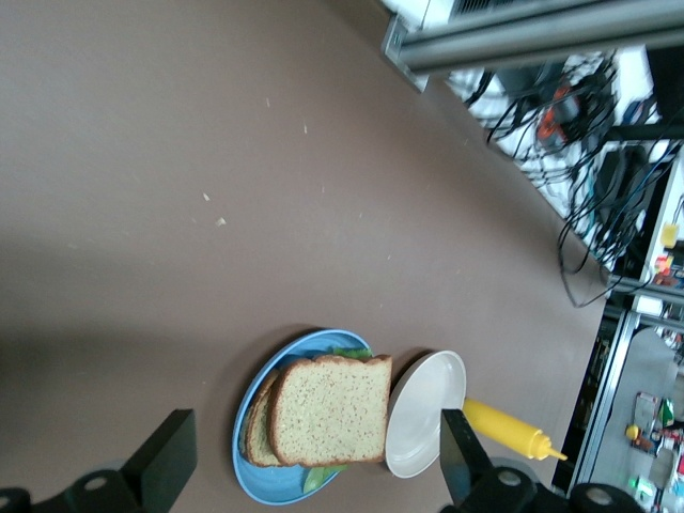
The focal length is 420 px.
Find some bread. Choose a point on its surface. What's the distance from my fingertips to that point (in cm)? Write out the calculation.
Where the fingertips would meet: pixel (319, 417), depth ≈ 16.4 cm
Bread: pixel (328, 400), depth ≈ 44.0 cm
Ahead = object depth - fingertip depth = 44.0 - 16.4 = 27.6 cm
Right of the fingertips ≈ -0.8 cm
Down from the fingertips ≈ 8.6 cm
Straight-line distance = sqrt(ahead^2 + right^2 + down^2) = sqrt(27.6^2 + (-0.8)^2 + 8.6^2) = 28.9 cm
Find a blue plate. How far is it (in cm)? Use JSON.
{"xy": [271, 485], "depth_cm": 44.7}
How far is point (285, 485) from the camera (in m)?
0.461
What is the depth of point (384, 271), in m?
0.524
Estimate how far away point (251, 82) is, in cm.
35.2
